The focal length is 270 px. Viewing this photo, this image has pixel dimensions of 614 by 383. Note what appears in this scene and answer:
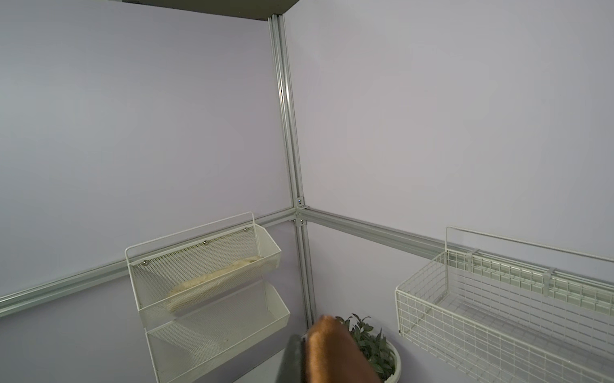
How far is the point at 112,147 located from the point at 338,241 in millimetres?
592

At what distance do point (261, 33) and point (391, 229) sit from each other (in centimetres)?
61.8

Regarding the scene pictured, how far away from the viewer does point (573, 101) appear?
34.8cm

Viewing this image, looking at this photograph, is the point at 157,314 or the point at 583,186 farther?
the point at 157,314

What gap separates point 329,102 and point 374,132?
0.162 metres

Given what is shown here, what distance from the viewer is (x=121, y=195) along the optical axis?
60.7cm

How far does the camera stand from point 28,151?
0.512m

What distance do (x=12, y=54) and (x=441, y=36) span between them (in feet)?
2.495

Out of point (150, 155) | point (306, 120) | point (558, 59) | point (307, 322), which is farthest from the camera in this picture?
point (307, 322)

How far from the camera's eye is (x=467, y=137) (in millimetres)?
455

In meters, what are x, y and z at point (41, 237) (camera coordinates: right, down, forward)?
(-0.530, 0.086, 0.533)

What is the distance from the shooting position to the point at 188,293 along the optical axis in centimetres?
57.2

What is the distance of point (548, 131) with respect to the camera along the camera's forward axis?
14.68 inches

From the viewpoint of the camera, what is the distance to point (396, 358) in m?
0.596

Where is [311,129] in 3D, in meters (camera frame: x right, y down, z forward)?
(0.013, -0.165, 0.782)

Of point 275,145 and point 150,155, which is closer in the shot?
point 150,155

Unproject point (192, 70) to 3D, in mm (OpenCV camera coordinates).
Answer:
(-285, -282, 676)

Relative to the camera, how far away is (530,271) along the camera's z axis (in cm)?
39.8

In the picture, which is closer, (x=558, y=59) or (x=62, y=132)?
(x=558, y=59)

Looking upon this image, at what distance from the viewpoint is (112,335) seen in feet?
2.004

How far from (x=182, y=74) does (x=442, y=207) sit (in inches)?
25.59

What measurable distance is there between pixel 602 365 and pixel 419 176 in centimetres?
35.3

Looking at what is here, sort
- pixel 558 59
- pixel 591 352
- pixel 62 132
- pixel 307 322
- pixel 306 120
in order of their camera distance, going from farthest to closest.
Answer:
pixel 307 322, pixel 306 120, pixel 62 132, pixel 591 352, pixel 558 59
